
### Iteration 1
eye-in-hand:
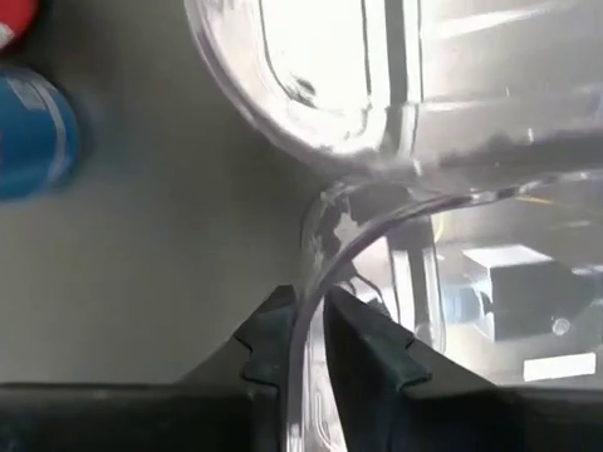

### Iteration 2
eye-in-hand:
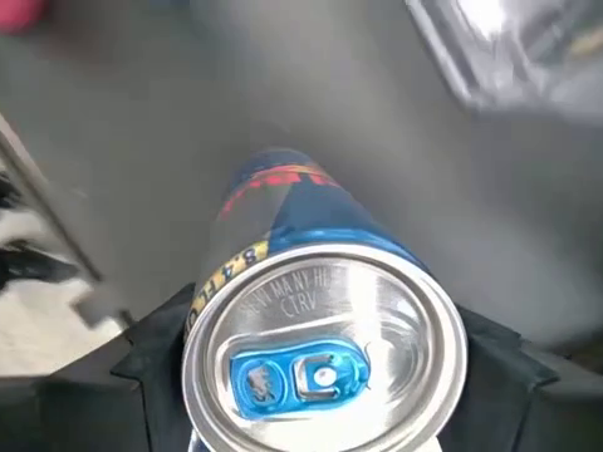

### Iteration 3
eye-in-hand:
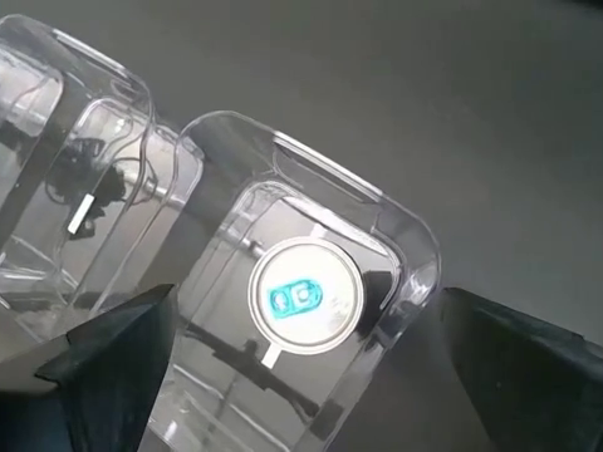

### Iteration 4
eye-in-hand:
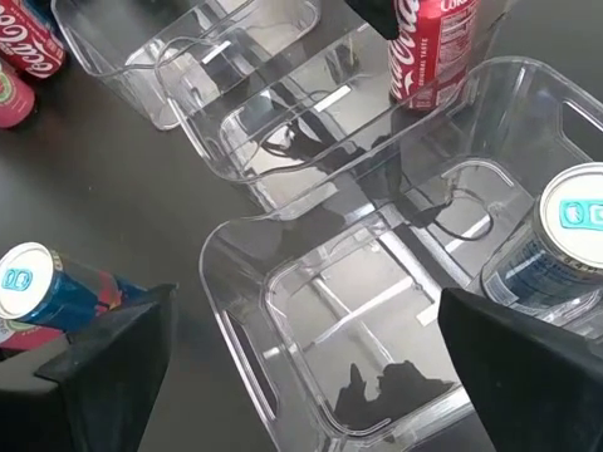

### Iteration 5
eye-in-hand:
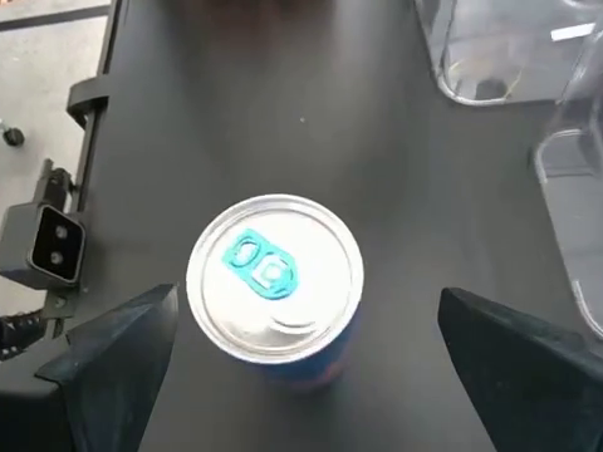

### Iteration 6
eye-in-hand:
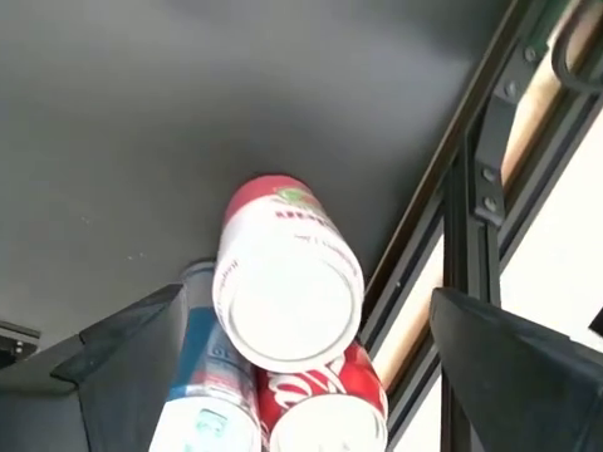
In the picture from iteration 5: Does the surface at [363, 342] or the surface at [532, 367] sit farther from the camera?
The surface at [363, 342]

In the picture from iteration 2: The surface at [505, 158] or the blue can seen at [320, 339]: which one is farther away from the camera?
The surface at [505, 158]

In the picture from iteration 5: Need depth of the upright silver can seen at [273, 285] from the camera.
12 cm

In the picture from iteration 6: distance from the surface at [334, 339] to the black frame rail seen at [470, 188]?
13 cm

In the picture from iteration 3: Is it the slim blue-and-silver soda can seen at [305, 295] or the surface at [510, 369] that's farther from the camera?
The slim blue-and-silver soda can seen at [305, 295]

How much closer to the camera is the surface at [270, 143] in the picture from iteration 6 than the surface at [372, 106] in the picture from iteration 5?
5 cm

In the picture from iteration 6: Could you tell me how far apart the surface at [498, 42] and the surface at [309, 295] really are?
20 cm

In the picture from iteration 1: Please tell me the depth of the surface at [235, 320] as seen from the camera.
19 cm

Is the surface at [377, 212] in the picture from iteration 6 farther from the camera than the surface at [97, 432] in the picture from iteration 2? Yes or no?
Yes

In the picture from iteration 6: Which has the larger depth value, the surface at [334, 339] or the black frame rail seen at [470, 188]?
The black frame rail seen at [470, 188]

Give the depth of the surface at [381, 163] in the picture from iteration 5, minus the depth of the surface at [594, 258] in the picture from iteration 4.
10 cm

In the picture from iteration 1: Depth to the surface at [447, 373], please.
6 cm

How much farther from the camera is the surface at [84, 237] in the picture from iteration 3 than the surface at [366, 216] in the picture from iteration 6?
8 cm

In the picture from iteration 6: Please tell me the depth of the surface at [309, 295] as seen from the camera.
17 cm

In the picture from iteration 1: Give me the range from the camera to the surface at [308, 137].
17 cm

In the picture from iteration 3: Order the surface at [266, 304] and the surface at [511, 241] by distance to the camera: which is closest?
The surface at [266, 304]

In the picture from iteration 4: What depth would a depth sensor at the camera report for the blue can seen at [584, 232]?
19 cm

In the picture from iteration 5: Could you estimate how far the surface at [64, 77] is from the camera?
155 cm

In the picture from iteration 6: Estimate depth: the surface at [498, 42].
26 cm

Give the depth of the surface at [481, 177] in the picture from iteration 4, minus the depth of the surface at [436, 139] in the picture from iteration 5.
6 cm

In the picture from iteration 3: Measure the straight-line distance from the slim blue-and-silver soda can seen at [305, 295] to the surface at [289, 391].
16 cm

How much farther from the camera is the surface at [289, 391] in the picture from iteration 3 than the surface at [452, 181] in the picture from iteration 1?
13 cm

